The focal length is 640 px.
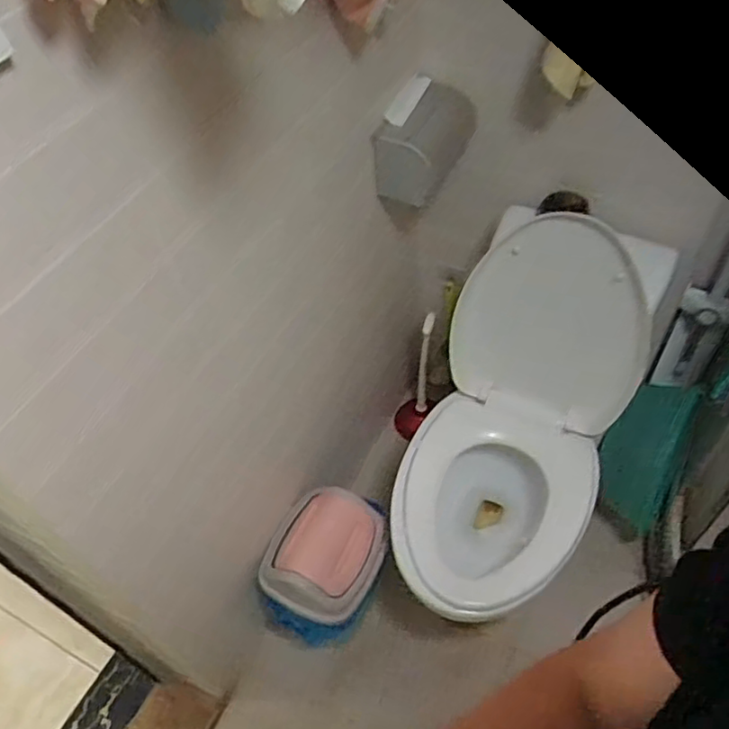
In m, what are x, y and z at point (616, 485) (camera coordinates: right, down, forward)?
(0.517, 0.248, 1.320)

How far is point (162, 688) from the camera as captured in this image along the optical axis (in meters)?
1.38

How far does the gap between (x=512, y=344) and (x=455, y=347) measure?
122 mm

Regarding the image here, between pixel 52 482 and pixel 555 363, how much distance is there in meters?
1.05

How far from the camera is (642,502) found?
1346 mm

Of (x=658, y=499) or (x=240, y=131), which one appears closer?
(x=240, y=131)

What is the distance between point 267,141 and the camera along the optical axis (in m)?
1.13

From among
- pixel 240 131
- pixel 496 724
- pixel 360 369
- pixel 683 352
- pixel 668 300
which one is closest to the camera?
pixel 496 724

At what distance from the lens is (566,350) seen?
1.40 m

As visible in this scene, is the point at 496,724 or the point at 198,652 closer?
the point at 496,724

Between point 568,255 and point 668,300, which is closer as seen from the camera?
point 568,255

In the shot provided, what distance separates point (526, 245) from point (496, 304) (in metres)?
0.21

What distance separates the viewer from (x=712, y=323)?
1345mm

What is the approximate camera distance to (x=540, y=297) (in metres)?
1.23

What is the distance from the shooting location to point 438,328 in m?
1.57

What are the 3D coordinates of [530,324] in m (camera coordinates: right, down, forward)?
(0.342, -0.082, 1.328)

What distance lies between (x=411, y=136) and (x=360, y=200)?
20.4cm

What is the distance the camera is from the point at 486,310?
126.9 cm

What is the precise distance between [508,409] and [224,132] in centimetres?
75.2

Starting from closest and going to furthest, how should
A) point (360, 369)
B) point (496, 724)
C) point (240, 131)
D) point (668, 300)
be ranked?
point (496, 724) < point (240, 131) < point (668, 300) < point (360, 369)

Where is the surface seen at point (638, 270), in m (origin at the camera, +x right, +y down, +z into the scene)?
(0.505, -0.173, 1.188)

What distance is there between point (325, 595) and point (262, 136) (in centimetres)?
84.4

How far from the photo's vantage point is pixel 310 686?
1.38m
